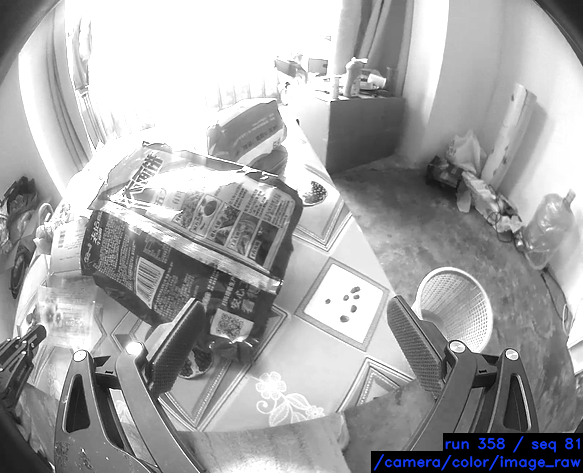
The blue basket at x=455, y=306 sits 521mm from the camera.
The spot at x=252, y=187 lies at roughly 184mm from the camera.
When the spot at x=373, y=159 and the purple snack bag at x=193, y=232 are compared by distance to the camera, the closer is the purple snack bag at x=193, y=232.
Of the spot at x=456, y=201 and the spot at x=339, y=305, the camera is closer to the spot at x=339, y=305.
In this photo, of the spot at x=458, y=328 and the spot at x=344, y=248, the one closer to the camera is the spot at x=344, y=248.
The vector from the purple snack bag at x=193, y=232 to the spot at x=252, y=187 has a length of 62mm.
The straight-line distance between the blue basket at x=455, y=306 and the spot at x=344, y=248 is 552mm.
